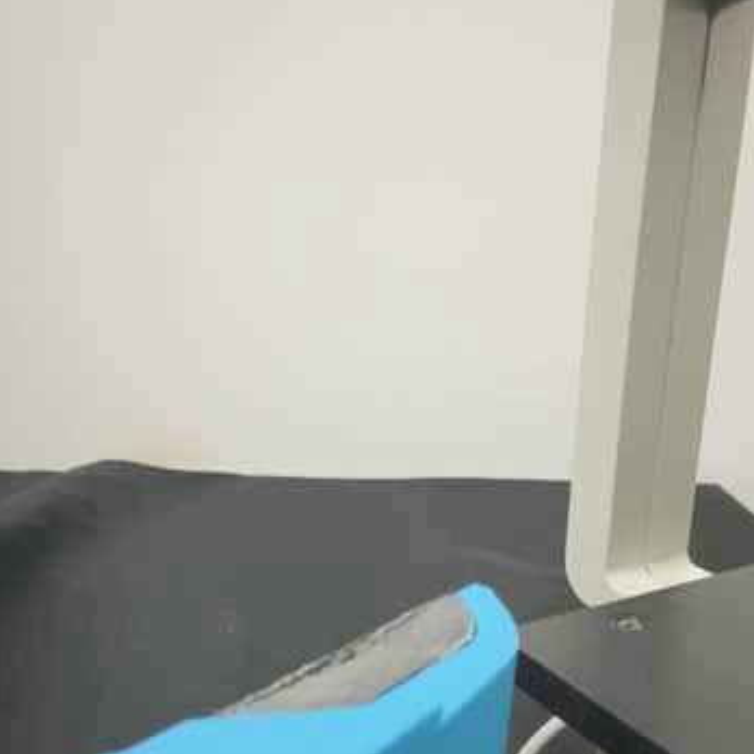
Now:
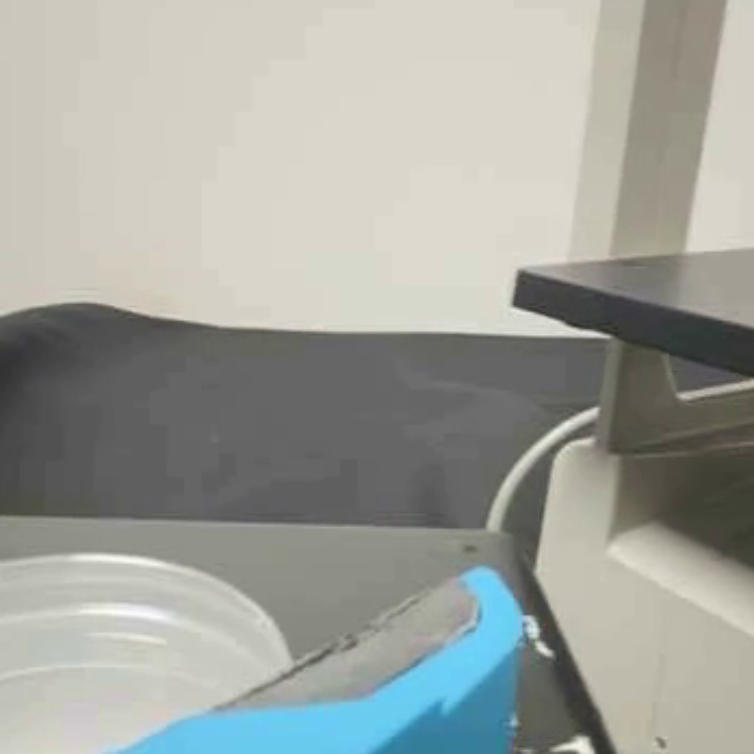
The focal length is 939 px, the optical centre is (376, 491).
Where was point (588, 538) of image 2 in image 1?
out of view
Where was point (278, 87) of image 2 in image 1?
[297, 266]
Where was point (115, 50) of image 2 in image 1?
[142, 235]
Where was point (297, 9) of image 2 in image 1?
[315, 196]
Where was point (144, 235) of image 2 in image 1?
[167, 401]
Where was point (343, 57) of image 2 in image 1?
[359, 238]
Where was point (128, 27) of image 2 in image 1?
[155, 213]
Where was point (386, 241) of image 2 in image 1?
[403, 405]
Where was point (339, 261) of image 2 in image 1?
[357, 423]
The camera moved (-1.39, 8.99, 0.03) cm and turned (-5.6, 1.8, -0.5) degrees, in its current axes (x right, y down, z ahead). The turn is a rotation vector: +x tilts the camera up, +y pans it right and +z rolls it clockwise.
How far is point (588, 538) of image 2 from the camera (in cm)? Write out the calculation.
Match in image 1: out of view, so can't triangulate
Depth ≈ 35.2 cm
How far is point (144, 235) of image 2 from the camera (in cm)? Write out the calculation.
Match in image 1: (167, 401)
Lens distortion: small
With the camera's turn undone = (167, 401) rotated by (5.6, -1.8, 0.5) degrees = (134, 304)
Shift in y = 304 - 235 = 69 px
Pixels from centre = 304 - 491 = -187 px
Depth = (focal length × move down - pixels from centre × move ahead) / shift = (939 × 8.99 - (-187) × 0.03) / 69 = (8441.61 - (-5.61)) / 69 = 8447.22 / 69 = 122.4 cm
